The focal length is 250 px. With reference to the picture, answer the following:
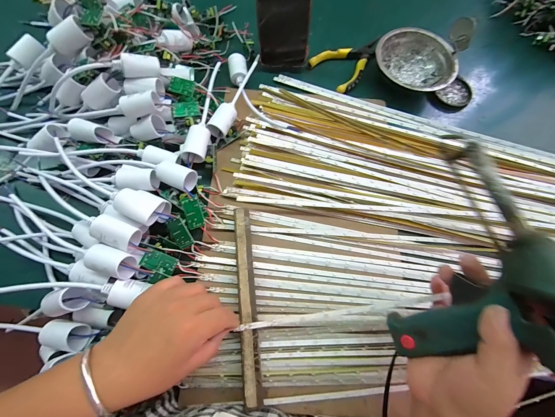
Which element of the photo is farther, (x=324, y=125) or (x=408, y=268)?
(x=324, y=125)

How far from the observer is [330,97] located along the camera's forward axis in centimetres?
41.1

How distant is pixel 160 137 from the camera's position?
0.35m

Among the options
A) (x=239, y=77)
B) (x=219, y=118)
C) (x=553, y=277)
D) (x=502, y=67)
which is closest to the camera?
(x=553, y=277)

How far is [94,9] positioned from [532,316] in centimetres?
53.1

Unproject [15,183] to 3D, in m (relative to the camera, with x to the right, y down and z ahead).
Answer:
(-0.361, -0.035, 0.348)

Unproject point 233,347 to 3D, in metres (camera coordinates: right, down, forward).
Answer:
(-0.051, 0.158, 0.288)

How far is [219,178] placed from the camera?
37.1cm

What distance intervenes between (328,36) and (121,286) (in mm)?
511

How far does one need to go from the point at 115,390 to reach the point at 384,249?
12.47 inches

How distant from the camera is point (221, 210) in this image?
0.34 m

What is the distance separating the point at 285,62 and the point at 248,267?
0.35 m

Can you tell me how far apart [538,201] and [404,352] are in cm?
28.2

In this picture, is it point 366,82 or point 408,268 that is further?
point 366,82

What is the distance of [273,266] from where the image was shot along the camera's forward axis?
32.5 centimetres

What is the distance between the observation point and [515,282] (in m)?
0.19

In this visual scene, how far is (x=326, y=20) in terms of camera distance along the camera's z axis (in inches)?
18.24

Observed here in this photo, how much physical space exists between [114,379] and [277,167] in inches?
10.65

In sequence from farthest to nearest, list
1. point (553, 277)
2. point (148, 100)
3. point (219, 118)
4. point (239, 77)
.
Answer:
1. point (239, 77)
2. point (219, 118)
3. point (148, 100)
4. point (553, 277)

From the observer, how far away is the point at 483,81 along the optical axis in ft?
1.42

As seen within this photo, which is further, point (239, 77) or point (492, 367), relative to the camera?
point (239, 77)

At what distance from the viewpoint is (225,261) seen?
0.32 metres

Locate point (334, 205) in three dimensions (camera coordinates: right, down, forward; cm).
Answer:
(7.6, -0.4, 33.8)
